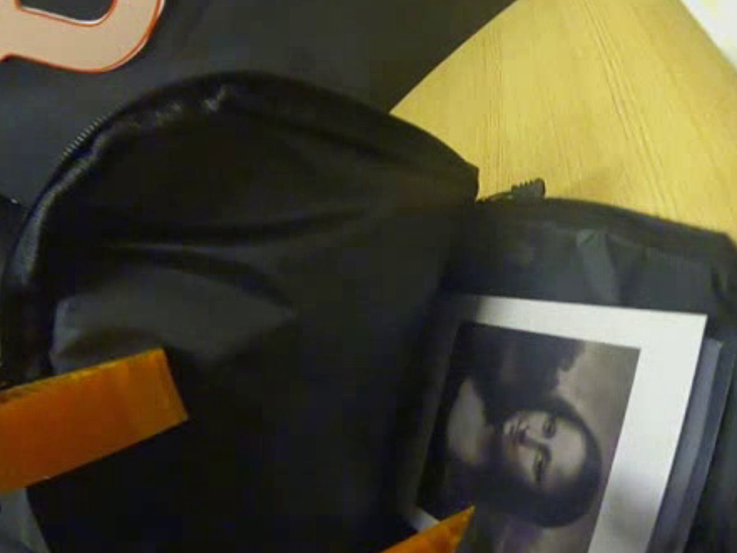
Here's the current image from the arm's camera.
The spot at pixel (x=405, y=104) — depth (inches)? 27.0 in
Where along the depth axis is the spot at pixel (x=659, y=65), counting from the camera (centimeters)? 30.7 cm
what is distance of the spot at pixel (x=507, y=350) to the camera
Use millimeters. 268 mm
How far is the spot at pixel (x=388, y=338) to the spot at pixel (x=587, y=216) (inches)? 5.0 in
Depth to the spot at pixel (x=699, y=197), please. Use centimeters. 24.4 cm
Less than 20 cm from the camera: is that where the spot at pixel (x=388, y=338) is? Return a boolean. false
